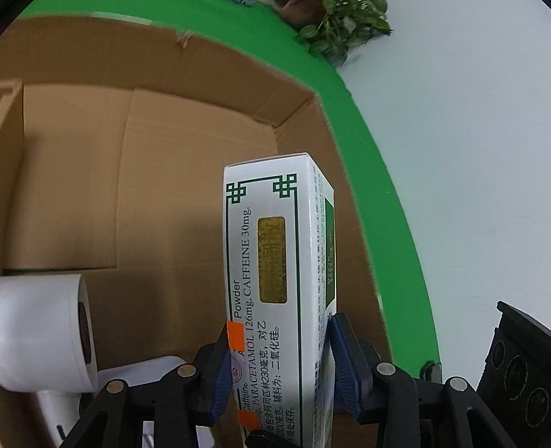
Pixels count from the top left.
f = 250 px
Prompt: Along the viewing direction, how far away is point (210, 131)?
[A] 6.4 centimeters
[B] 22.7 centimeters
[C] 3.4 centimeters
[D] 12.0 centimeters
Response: B

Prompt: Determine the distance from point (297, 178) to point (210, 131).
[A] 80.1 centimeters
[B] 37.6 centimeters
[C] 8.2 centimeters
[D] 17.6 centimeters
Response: D

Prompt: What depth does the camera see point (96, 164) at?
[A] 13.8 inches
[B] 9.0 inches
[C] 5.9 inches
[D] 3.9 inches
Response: C

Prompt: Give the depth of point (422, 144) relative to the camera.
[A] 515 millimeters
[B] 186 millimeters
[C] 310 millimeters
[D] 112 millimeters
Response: A

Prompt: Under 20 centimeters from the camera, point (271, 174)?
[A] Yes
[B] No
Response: A

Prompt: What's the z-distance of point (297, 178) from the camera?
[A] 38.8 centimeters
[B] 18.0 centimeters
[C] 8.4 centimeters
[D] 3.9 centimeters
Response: C

